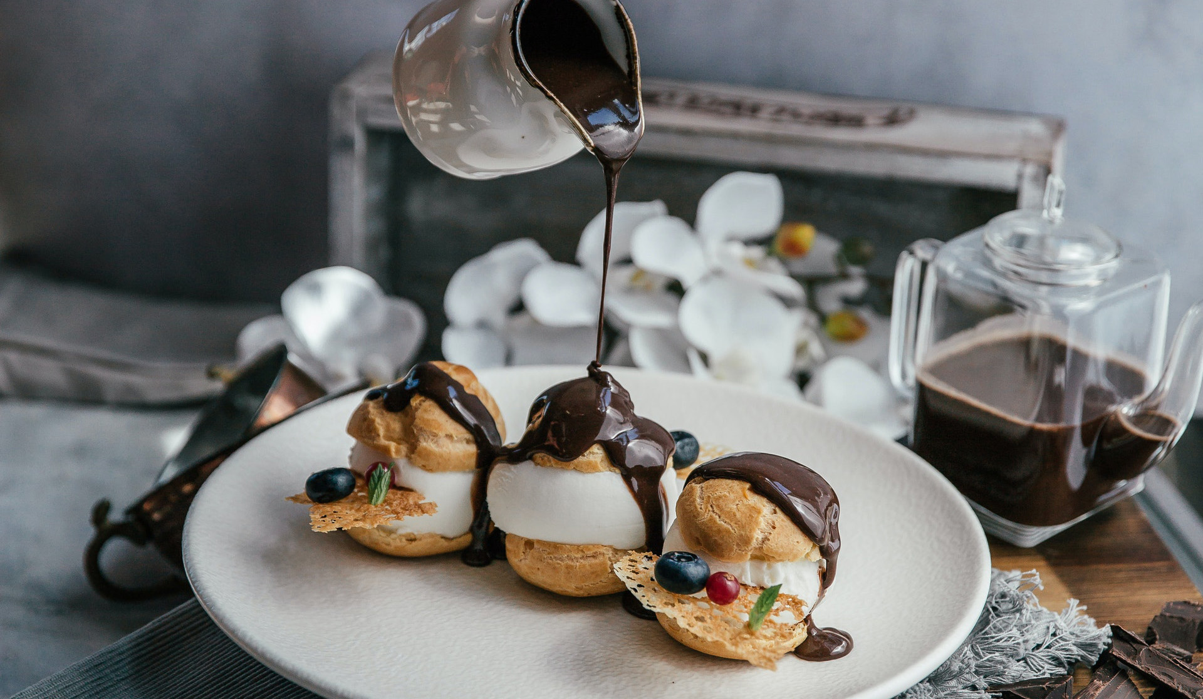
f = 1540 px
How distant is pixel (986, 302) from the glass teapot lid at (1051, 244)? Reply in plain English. It comes to 0.032 m.
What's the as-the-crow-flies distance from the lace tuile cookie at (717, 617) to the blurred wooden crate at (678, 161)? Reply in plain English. I get 0.316 m.
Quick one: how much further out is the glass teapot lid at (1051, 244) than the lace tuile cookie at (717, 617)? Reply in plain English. Depth difference is 0.103 m.
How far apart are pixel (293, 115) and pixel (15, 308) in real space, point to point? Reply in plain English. About 0.185 m, straight-line.
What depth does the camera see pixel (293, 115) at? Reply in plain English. Maybe 0.833 m.
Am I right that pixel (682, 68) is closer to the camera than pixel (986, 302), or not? no
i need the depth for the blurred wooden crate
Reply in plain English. Maybe 0.733 m.
